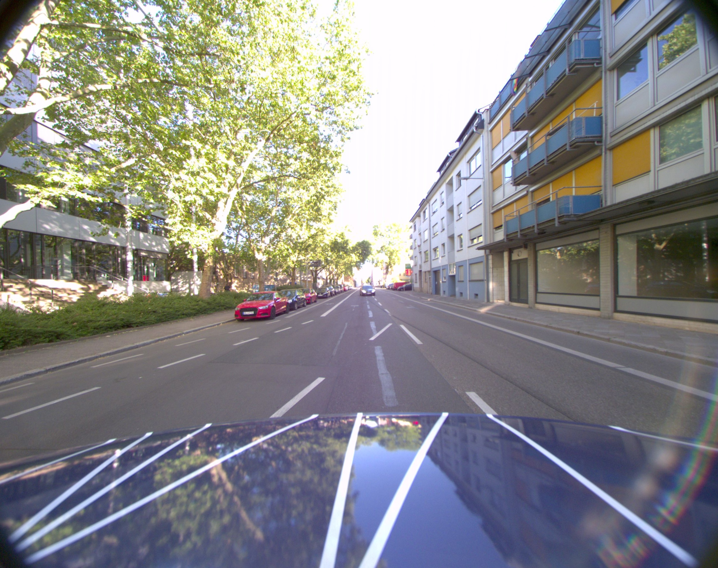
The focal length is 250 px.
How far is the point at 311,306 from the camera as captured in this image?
68.5 ft

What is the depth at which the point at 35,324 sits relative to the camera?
6890 mm

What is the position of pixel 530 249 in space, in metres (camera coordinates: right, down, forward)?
(8.81, -1.91, 13.07)

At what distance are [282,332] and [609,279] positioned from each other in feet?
39.2

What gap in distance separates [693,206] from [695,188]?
120cm

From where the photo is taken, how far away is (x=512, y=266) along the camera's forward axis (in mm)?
14846

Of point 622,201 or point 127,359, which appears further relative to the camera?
point 622,201

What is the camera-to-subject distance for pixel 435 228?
3099cm

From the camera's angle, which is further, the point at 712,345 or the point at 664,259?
the point at 664,259

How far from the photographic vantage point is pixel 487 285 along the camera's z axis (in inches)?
683

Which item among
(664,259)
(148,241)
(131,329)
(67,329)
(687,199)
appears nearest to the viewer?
(687,199)

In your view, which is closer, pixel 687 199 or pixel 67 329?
pixel 687 199

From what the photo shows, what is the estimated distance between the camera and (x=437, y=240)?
97.0ft

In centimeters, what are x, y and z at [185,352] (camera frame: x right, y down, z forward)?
(-491, 183, 709)

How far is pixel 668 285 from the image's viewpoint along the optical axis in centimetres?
1276

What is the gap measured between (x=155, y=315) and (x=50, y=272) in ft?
52.0

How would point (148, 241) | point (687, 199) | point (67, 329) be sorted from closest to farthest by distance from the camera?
1. point (687, 199)
2. point (67, 329)
3. point (148, 241)

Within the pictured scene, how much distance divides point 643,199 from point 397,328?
792cm

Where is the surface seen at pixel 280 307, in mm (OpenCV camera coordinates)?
(-4361, 1120, 13701)

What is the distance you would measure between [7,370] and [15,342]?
54.0 inches

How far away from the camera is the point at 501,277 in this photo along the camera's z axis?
16.8 m

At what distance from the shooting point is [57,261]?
17901 mm

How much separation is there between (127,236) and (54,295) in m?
7.40
